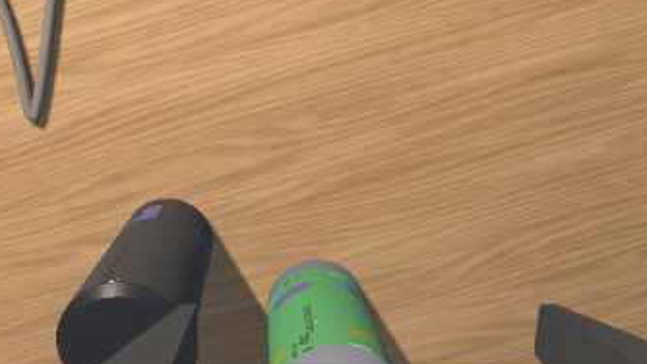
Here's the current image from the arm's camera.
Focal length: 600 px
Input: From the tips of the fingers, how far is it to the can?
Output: 10.5 cm.
